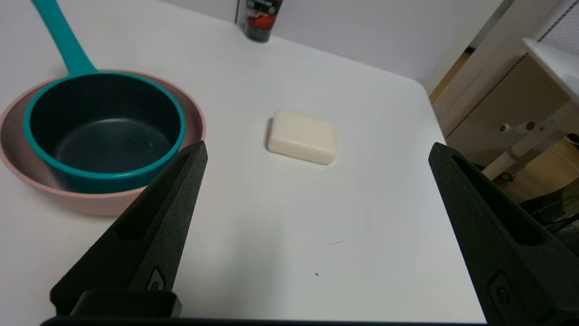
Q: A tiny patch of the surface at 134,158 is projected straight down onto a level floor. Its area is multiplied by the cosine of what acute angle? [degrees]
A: 3
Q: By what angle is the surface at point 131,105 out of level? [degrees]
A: 86
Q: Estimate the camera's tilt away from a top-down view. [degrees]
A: 42
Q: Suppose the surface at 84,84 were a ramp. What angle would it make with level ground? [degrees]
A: 88
